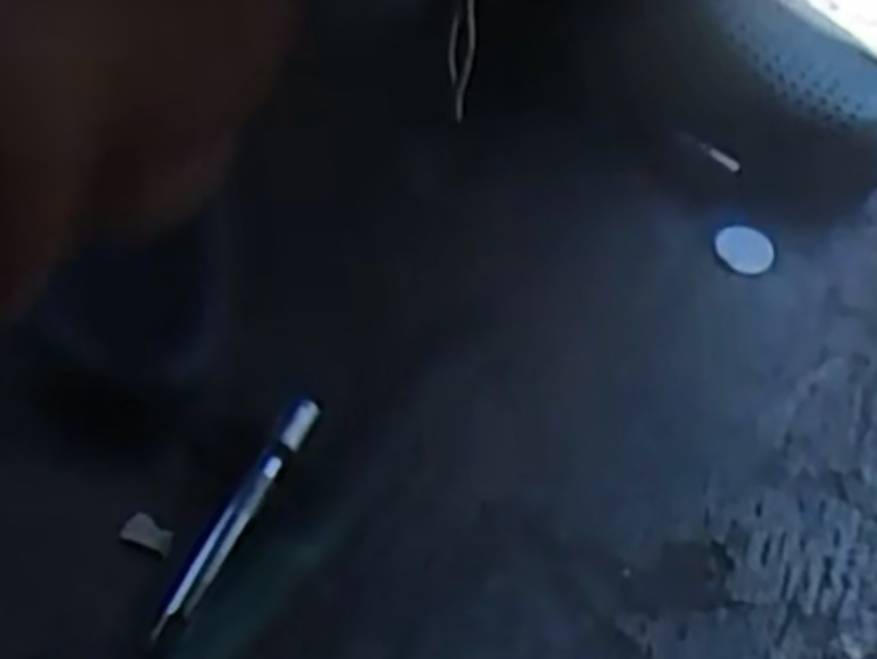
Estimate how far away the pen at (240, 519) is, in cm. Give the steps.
Opposite edges: (311, 398), (150, 645)
True size parallel to the image plane: about 12.4 cm
Size in the image = sqrt((311 - 150)^2 + (645 - 398)^2) = 295 px
Focal length: about 1300 px
Distance from the camera = focal length * true size / size in the image = 1300 * 12.4 / 295 = 54.6 cm
